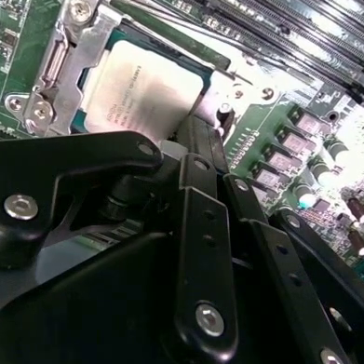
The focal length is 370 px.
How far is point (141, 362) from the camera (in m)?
0.06
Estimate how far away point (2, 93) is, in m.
0.16
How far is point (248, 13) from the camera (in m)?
0.14
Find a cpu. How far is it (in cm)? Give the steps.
Position in the image: (139, 87)
Endpoints: (89, 78), (182, 118)
Apparent size = sqrt((182 - 89)^2 + (118 - 78)^2) = 101 px
True size: about 4.1 cm
Distance = focal length * true size / apparent size = 370 * 4.1 / 101 = 15.0 cm
